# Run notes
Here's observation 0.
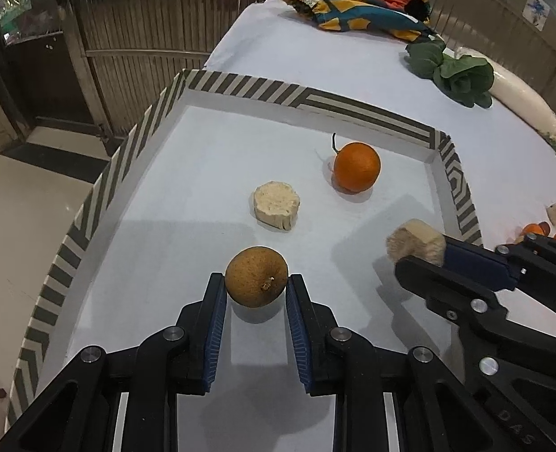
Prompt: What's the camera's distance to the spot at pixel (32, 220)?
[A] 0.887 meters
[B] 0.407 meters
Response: [A] 0.887 meters

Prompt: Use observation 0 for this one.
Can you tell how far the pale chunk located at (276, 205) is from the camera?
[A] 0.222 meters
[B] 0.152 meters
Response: [B] 0.152 meters

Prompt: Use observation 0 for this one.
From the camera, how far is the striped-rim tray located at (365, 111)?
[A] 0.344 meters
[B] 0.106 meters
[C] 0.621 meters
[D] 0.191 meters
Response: [D] 0.191 meters

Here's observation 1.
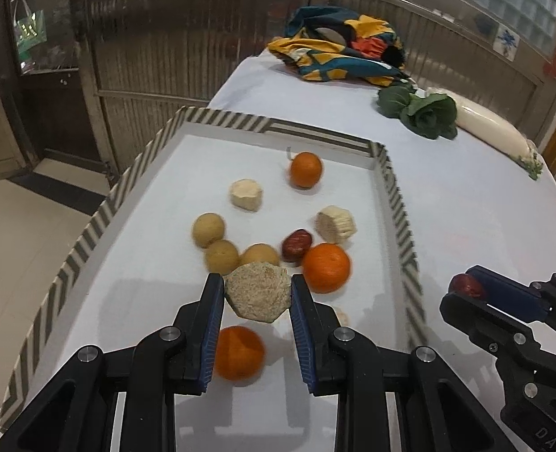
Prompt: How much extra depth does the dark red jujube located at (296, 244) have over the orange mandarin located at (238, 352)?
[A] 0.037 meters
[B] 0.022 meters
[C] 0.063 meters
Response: [C] 0.063 meters

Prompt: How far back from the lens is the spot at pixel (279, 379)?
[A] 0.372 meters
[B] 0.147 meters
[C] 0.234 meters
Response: [B] 0.147 meters

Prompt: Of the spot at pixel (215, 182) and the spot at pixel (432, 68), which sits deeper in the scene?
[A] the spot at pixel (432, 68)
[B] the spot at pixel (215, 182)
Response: [A] the spot at pixel (432, 68)

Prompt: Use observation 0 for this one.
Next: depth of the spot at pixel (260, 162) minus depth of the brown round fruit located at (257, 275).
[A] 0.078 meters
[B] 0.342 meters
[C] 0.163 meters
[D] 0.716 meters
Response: [A] 0.078 meters

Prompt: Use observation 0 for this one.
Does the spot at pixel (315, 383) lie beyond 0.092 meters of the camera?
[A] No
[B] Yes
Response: [A] No

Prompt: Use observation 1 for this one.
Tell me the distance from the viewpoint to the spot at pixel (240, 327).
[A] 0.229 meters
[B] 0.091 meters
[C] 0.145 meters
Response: [C] 0.145 meters

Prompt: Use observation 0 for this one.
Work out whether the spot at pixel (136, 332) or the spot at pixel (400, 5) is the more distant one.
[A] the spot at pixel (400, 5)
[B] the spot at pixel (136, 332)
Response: [A] the spot at pixel (400, 5)

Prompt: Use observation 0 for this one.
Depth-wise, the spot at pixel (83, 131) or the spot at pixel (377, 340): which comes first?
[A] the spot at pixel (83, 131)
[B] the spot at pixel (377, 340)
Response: [B] the spot at pixel (377, 340)

